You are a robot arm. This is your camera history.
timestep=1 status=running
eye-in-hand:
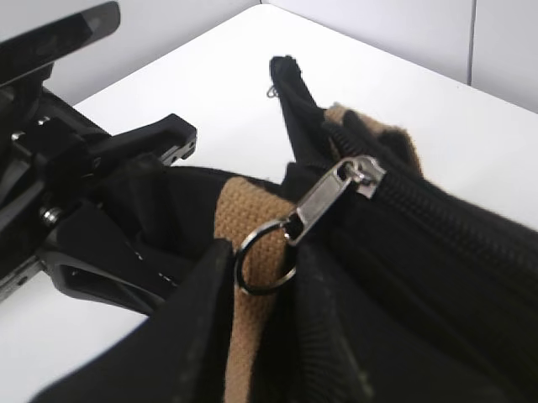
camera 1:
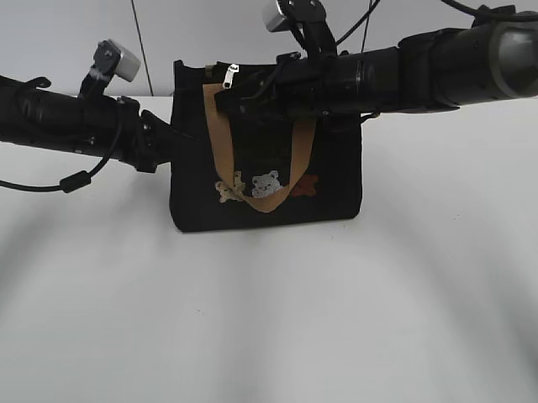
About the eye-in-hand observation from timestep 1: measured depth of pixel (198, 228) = 15.1 cm
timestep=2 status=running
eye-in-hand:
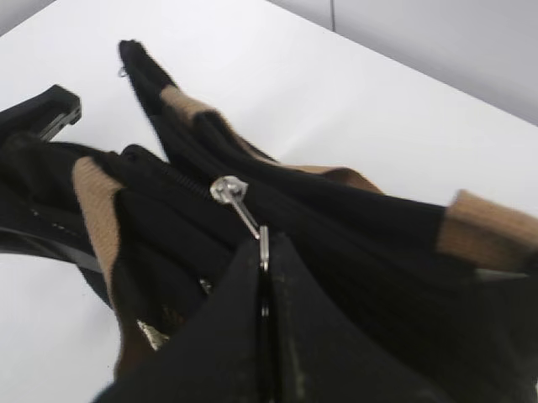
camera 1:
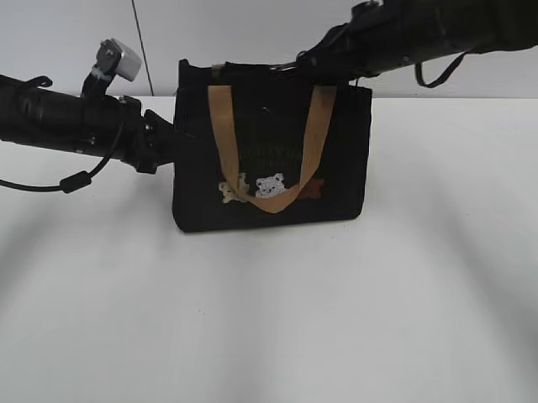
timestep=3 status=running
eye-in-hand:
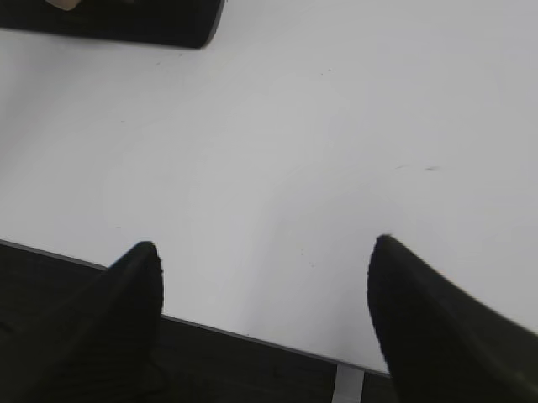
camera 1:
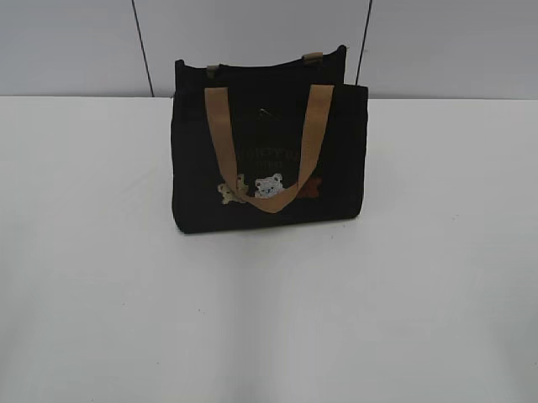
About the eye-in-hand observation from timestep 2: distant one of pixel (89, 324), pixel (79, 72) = pixel (79, 72)
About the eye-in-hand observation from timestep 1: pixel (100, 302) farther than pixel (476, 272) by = 10.8 cm
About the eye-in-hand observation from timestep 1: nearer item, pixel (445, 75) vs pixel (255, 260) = pixel (255, 260)
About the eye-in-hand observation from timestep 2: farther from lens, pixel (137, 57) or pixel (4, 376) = pixel (4, 376)
